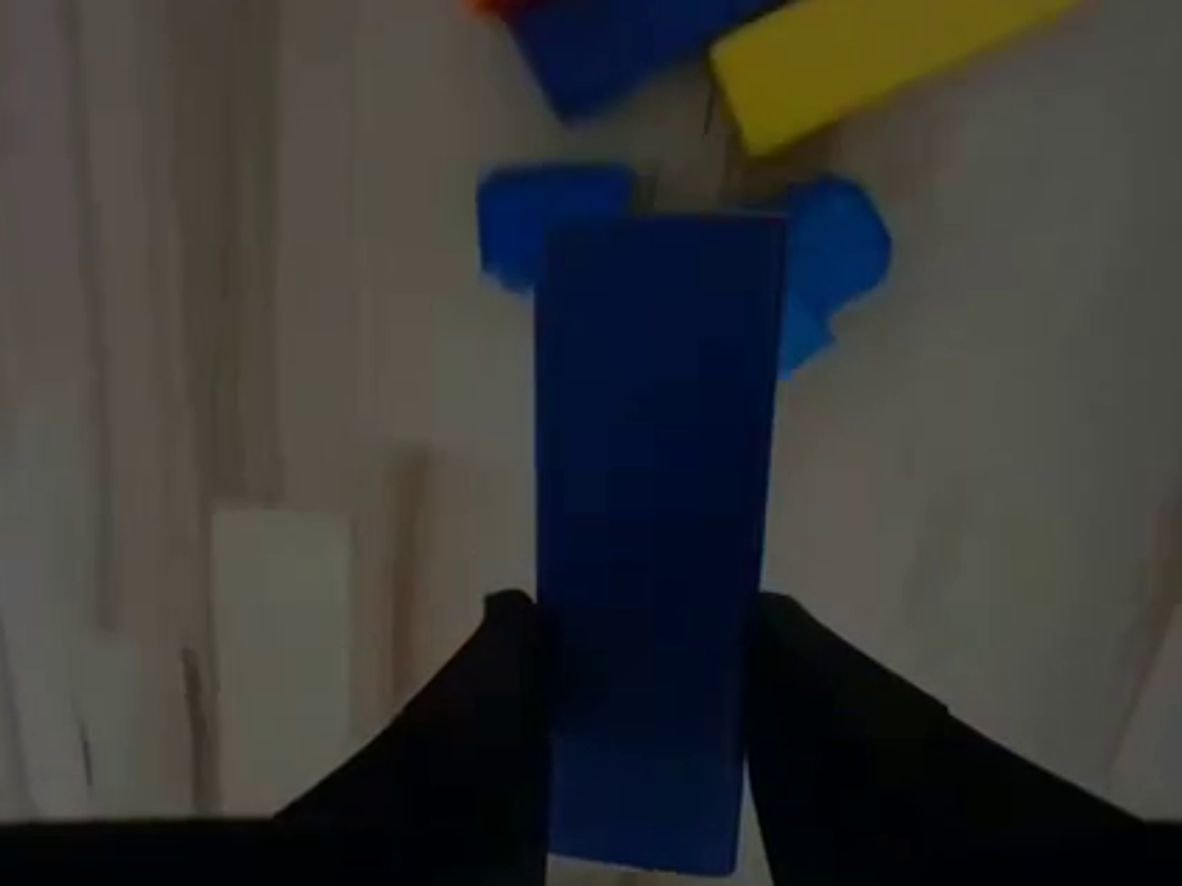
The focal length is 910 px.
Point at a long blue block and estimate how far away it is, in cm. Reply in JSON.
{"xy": [652, 482], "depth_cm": 9.3}
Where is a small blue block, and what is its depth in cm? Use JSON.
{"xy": [828, 255], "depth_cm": 19.3}
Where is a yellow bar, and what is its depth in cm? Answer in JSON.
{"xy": [887, 40], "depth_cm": 18.9}
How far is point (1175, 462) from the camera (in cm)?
23.3
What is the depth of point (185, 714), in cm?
29.2
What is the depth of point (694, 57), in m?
0.205
